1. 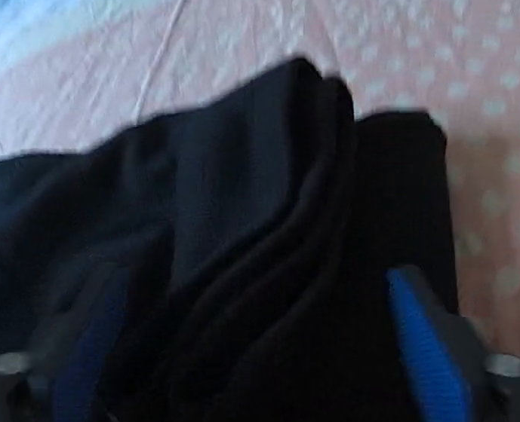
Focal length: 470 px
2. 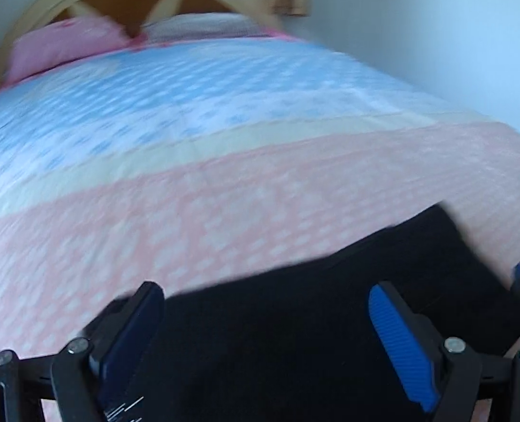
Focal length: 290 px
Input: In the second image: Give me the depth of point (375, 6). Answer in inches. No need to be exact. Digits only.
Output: 63
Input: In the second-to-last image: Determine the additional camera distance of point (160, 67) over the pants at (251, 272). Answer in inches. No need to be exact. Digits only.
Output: 7
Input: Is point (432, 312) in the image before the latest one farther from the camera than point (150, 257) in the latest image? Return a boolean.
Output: False
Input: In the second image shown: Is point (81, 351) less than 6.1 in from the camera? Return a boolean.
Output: True
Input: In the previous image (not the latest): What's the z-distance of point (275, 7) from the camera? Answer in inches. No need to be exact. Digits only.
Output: 12
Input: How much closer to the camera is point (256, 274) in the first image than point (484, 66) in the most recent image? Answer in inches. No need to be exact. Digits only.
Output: 37
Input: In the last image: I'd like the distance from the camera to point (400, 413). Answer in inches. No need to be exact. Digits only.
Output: 5
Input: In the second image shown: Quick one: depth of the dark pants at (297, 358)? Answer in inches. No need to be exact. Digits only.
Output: 6
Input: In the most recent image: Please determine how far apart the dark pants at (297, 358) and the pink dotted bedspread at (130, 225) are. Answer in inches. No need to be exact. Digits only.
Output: 8
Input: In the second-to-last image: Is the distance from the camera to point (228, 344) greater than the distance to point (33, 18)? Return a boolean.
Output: False
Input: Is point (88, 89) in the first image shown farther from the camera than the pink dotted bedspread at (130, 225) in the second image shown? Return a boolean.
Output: True
